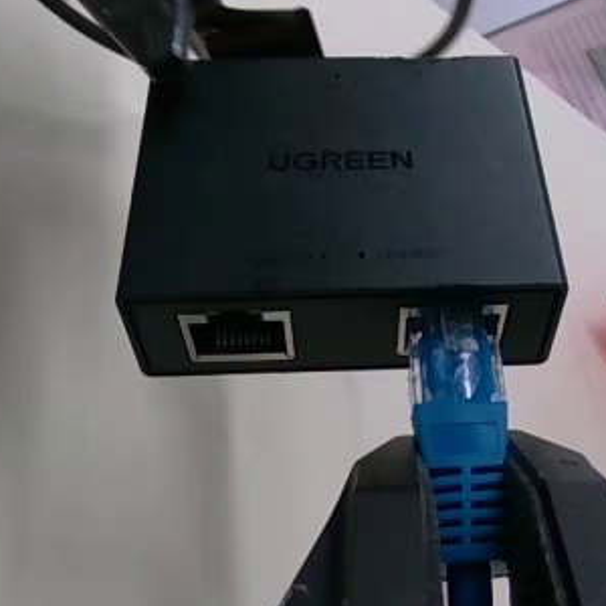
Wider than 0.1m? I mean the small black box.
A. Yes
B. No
B
